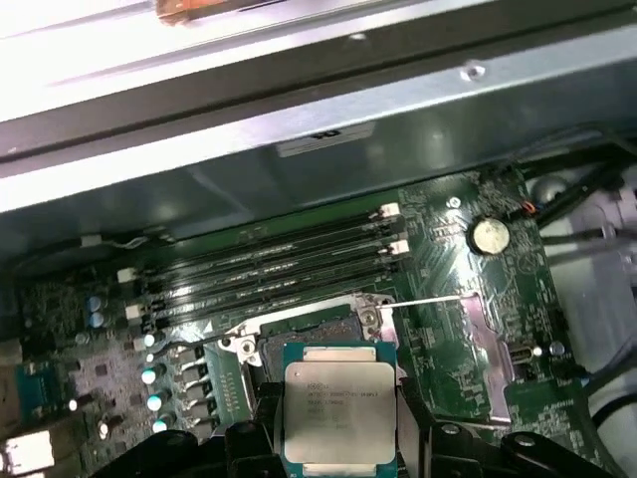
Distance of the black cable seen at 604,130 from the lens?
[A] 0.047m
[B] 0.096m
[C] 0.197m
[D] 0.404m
[C] 0.197m
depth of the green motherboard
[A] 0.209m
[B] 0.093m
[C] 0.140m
[A] 0.209m
